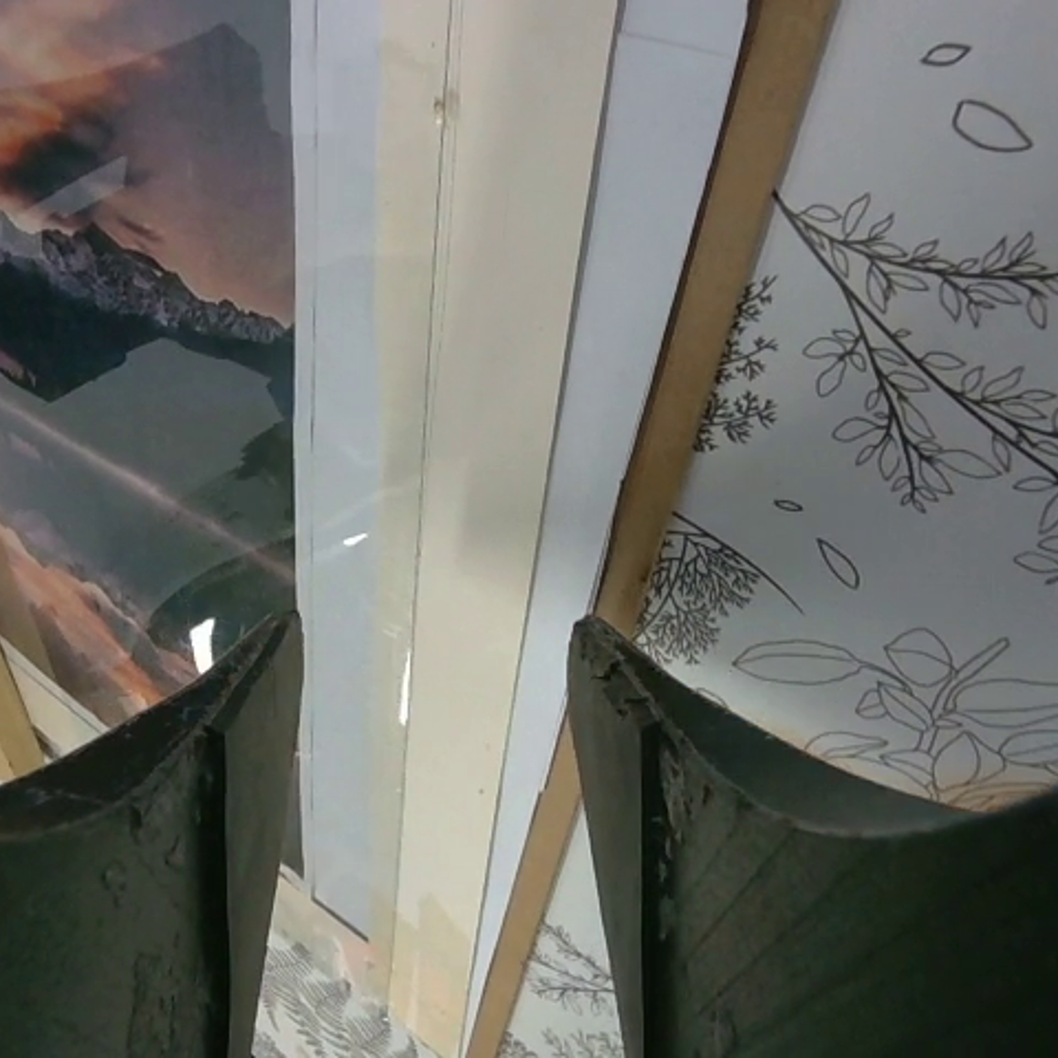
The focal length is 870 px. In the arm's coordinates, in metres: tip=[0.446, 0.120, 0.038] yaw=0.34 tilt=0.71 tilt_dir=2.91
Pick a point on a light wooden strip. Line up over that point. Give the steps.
Light wooden strip: pixel (785, 38)
Spot straight below the gripper: (506, 572)
Offset right in the picture ≈ 0.037 m
Offset up in the picture ≈ 0.090 m
Picture right, in the arm's axes = (cos(yaw), sin(yaw)) = (cos(0.34), sin(0.34)) = (0.943, 0.333)
Picture up, in the arm's axes = (-sin(yaw), cos(yaw)) = (-0.333, 0.943)
Move = offset right · picture right + offset up · picture up = 0.037 · (0.943, 0.333) + 0.090 · (-0.333, 0.943) = (0.005, 0.097) m
Goal = tip + move = (0.446, 0.120) + (0.005, 0.097) = (0.451, 0.217) m
Length of the move = √(0.005² + 0.097²) = 0.097 m
Lined up before the move (within 0.02 m)? 0.097 ≥ 0.02, so no
